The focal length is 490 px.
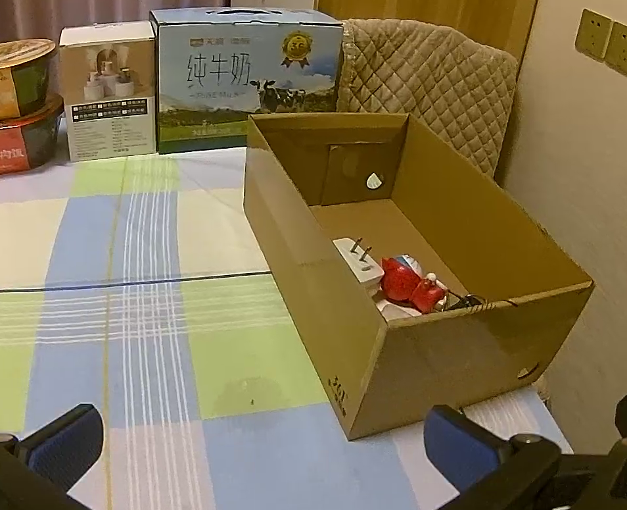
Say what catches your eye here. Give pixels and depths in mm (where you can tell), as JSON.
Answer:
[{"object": "white plug adapter", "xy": [359, 261]}, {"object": "white product box", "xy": [109, 90], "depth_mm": 616}, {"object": "open cardboard box", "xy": [441, 360], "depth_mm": 340}, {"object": "large milk case", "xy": [247, 77], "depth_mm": 680}]

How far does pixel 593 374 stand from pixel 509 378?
639 millimetres

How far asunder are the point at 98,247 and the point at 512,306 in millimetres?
430

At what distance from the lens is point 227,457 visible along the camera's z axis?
13.53 inches

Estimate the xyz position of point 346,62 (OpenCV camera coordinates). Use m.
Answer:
(0.061, -0.333, 0.811)

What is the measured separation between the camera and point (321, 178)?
61.4cm

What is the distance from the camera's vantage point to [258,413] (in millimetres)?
381

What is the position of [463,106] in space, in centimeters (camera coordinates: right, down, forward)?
(30.7, -30.1, 93.7)

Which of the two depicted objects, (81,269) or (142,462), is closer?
(142,462)

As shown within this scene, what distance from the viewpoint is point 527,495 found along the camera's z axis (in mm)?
75

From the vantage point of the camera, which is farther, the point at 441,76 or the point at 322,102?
the point at 441,76

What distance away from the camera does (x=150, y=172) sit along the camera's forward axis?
0.66 meters

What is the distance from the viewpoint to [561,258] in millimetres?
405

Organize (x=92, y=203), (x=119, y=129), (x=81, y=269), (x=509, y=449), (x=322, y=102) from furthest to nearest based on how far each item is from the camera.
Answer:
(x=322, y=102), (x=119, y=129), (x=92, y=203), (x=81, y=269), (x=509, y=449)

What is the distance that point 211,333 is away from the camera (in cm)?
44.6

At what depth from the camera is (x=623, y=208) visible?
31.42 inches

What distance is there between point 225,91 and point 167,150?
0.12 metres

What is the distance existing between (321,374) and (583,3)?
906mm
